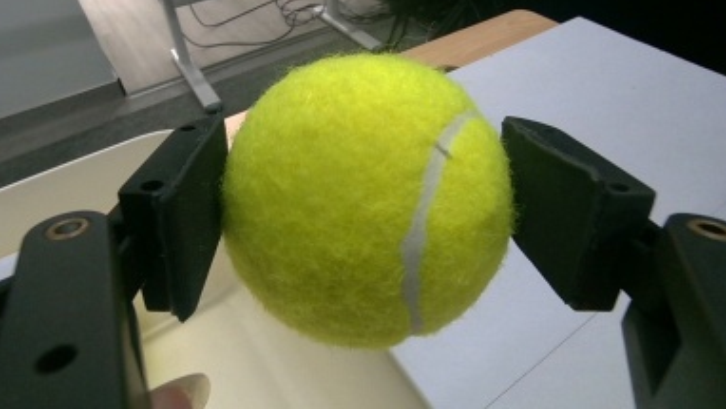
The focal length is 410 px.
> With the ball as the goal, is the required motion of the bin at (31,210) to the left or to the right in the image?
right
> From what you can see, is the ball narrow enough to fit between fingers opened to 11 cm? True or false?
true
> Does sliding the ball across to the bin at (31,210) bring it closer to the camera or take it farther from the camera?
farther
